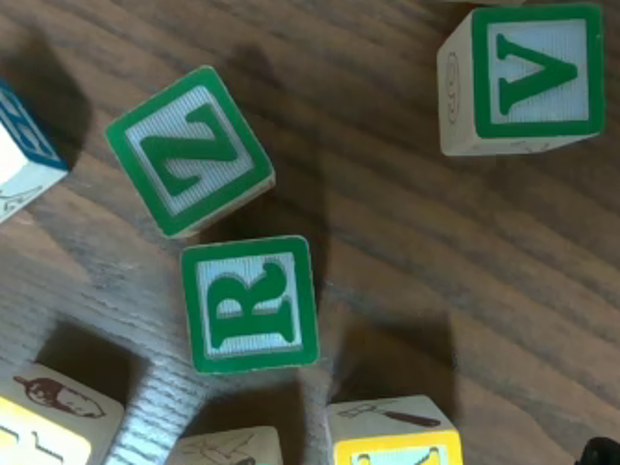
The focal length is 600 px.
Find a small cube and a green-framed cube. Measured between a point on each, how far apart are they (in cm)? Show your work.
Small cube: at (45, 421), depth: about 14.1 cm
Green-framed cube: at (247, 278), depth: about 13.8 cm
Difference in the image plane: about 5.8 cm
Depth difference = 14.1 - 13.8 = 0.3 cm
Straight-line distance = sqrt(difference in the image plane^2 + depth difference^2) = sqrt(5.8^2 + 0.3^2) = 5.8 cm
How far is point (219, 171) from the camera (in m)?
0.14
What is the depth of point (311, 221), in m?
0.17
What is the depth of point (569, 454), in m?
0.17
